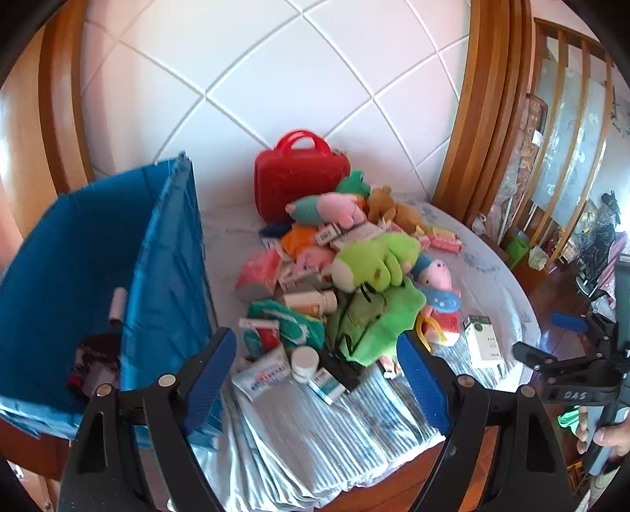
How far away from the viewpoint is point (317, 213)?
584 mm

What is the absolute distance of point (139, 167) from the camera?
0.45m

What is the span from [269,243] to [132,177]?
427 millimetres

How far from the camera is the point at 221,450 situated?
0.957 ft

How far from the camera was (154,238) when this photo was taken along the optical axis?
0.24m

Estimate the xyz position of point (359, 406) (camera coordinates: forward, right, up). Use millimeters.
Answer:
(379, 84, -258)

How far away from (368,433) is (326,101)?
0.92 m

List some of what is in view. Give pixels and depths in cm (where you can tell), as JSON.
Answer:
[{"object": "blue bin", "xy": [165, 252]}, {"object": "white jar", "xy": [305, 360], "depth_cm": 37.6}, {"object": "white box", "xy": [482, 341]}, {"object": "red carry case", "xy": [299, 177]}, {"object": "pink plush", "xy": [334, 207], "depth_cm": 56.4}, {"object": "pale roll", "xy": [117, 307], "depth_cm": 44.0}]

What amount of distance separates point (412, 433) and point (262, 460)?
26.9 centimetres

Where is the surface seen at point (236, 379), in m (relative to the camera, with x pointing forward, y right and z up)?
(0.357, -0.128, -0.194)

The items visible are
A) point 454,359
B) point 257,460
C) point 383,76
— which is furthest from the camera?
point 383,76

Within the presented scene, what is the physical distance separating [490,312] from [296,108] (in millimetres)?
896

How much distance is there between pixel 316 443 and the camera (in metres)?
0.32

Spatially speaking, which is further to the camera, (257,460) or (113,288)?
(113,288)

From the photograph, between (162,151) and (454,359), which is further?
(162,151)

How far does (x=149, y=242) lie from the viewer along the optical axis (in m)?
0.23

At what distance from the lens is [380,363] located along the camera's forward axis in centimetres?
43.3

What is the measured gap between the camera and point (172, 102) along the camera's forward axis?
1.806 ft
